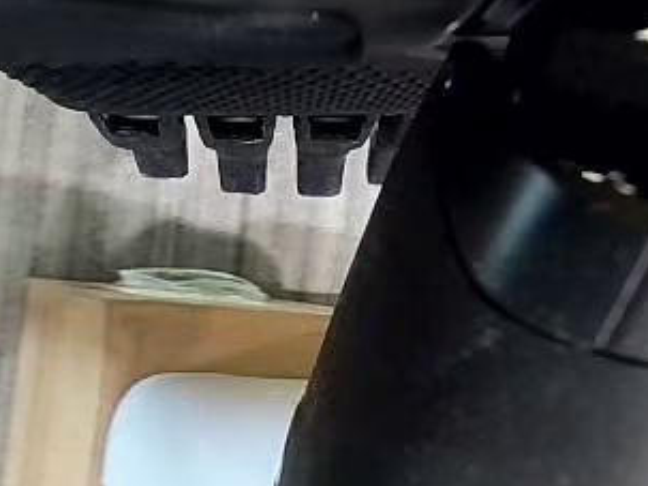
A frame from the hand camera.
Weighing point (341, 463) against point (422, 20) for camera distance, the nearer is point (422, 20).
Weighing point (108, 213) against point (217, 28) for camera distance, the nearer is point (217, 28).
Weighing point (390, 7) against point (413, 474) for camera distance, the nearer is point (390, 7).
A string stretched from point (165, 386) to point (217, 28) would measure 15 inches.
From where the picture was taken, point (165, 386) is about 16 inches away.
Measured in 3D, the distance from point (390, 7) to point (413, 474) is 2 inches.
